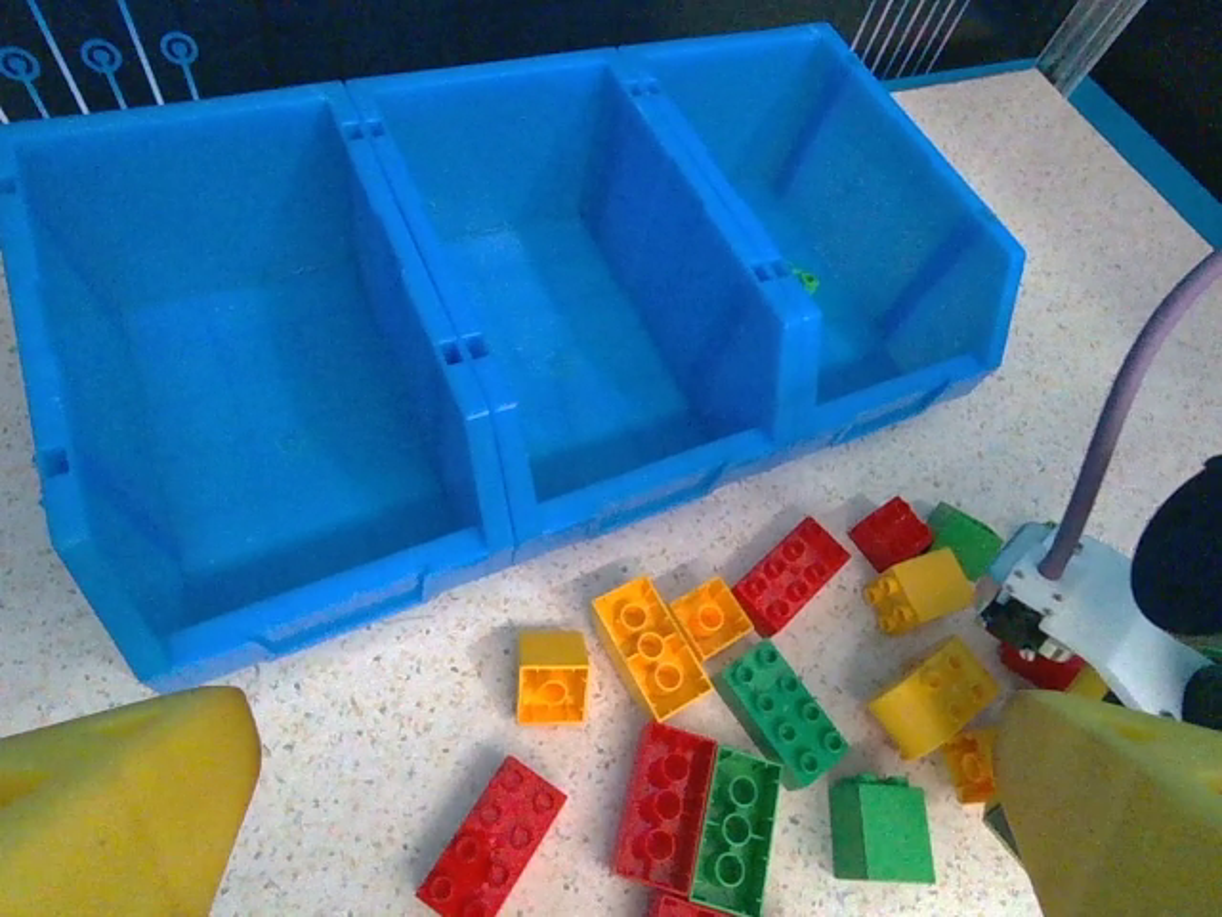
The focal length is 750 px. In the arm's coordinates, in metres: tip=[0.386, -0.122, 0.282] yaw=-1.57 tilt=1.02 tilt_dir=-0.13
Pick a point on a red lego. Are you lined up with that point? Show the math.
Red lego: at (478, 870)
Going straight down, the gripper lands at: (498, 843)
Offset right in the picture ~ -0.007 m
Offset up in the picture ~ -0.009 m
Picture right, in the arm's axes = (cos(yaw), sin(yaw)) = (cos(-1.57), sin(-1.57)) = (0.001, -1.000)
Picture up, in the arm's axes = (-sin(yaw), cos(yaw)) = (1.000, 0.001)
Move = offset right * picture right + offset up * picture up = -0.007 * (0.001, -1.000) + (-0.009) * (1.000, 0.001) = (-0.009, 0.007) m
New position = tip + move = (0.386, -0.122) + (-0.009, 0.007) = (0.377, -0.115) m
Distance to move = sqrt((-0.009)**2 + 0.007**2) = 0.011 m
Lined up (within 0.02 m)? 0.011 < 0.02, so yes
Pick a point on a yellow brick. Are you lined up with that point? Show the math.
Yellow brick: at (711, 616)
Going straight down, the gripper lands at: (498, 843)
Offset right in the picture ~ 0.097 m
Offset up in the picture ~ 0.104 m
Picture right, in the arm's axes = (cos(yaw), sin(yaw)) = (cos(-1.57), sin(-1.57)) = (0.001, -1.000)
Picture up, in the arm's axes = (-sin(yaw), cos(yaw)) = (1.000, 0.001)
Move = offset right * picture right + offset up * picture up = 0.097 * (0.001, -1.000) + 0.104 * (1.000, 0.001) = (0.104, -0.097) m
New position = tip + move = (0.386, -0.122) + (0.104, -0.097) = (0.490, -0.219) m
Distance to move = sqrt(0.104**2 + (-0.097)**2) = 0.142 m
Lined up (within 0.02 m)? 0.142 >= 0.02, so no
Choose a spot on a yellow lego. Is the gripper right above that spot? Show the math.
Yellow lego: at (655, 660)
Going straight down, the gripper lands at: (498, 843)
Offset right in the picture ~ 0.067 m
Offset up in the picture ~ 0.079 m
Picture right, in the arm's axes = (cos(yaw), sin(yaw)) = (cos(-1.57), sin(-1.57)) = (0.001, -1.000)
Picture up, in the arm's axes = (-sin(yaw), cos(yaw)) = (1.000, 0.001)
Move = offset right * picture right + offset up * picture up = 0.067 * (0.001, -1.000) + 0.079 * (1.000, 0.001) = (0.079, -0.067) m
New position = tip + move = (0.386, -0.122) + (0.079, -0.067) = (0.465, -0.189) m
Distance to move = sqrt(0.079**2 + (-0.067)**2) = 0.104 m
Lined up (within 0.02 m)? 0.104 >= 0.02, so no
